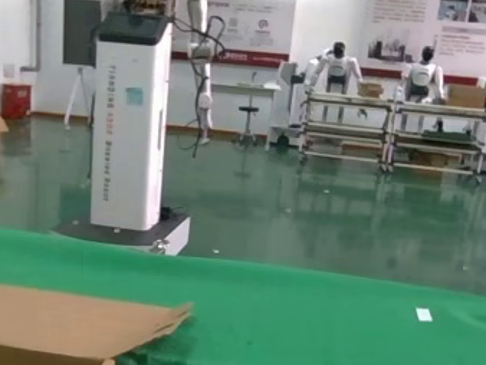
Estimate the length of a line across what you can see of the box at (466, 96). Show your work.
Physical size: about 36.2 cm
Endpoints: (448, 94), (485, 98)
Apparent size = sqrt((485 - 448)^2 + (98 - 94)^2) = 37 px
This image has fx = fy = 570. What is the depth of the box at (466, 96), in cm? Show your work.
Distance from the camera = focal length * physical size / apparent size = 570 * 36.2 / 37 = 557.7 cm
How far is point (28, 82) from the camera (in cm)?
701.0
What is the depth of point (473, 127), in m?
5.79
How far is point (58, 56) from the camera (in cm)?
695.4
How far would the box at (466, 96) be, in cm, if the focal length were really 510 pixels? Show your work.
Distance from the camera = focal length * physical size / apparent size = 510 * 36.2 / 37 = 499.0 cm
